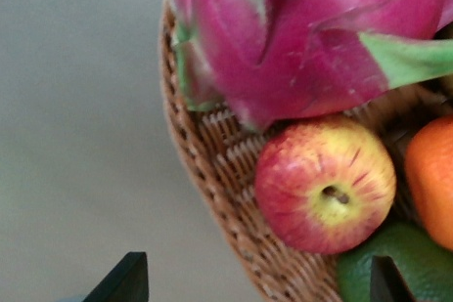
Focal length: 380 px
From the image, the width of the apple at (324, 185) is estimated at 6.7 cm.
